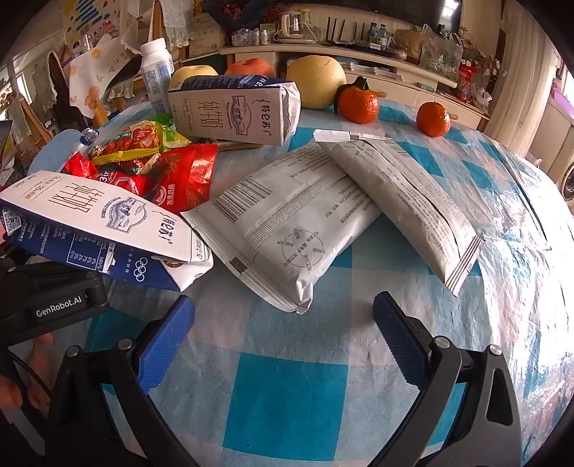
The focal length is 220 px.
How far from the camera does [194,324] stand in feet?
0.35

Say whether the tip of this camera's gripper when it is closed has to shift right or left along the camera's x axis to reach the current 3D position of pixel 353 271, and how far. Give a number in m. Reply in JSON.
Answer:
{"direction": "right", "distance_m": 0.040}

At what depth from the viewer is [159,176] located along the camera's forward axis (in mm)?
144

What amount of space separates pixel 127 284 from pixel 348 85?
30.2 centimetres

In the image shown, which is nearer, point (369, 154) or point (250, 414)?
point (250, 414)

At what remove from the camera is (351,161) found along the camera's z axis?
0.14 meters

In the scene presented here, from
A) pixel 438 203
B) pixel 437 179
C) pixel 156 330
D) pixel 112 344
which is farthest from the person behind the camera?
pixel 437 179

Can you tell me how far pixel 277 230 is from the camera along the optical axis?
0.11 metres

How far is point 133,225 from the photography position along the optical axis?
0.09 meters

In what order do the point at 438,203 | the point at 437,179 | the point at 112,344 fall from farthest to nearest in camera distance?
the point at 437,179 > the point at 438,203 > the point at 112,344

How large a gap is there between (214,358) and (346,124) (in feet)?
0.86

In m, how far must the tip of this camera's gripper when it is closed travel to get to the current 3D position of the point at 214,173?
0.12

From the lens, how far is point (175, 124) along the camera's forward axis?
0.643ft

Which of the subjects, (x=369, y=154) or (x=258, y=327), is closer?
(x=258, y=327)

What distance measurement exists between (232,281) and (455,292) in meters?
0.13

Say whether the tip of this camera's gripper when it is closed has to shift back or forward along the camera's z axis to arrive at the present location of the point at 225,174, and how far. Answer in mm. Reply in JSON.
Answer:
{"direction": "forward", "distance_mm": 48}

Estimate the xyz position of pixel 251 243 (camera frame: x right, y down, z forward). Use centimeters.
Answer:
(-1.6, 0.5, 11.2)

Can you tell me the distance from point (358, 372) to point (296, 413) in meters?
0.04

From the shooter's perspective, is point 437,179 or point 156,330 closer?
point 156,330

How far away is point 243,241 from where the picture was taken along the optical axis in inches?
4.46

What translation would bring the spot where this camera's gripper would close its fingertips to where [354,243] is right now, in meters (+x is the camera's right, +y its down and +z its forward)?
(0.045, -0.031, 0.006)

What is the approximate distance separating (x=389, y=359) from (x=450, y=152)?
0.868ft

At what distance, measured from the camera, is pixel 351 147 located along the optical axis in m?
0.14

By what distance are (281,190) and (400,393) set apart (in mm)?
135

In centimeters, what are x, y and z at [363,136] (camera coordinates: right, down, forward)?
(6.7, -8.2, 16.3)

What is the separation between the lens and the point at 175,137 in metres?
0.17

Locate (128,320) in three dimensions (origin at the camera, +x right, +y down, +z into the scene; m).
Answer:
(-0.096, 0.054, 0.104)
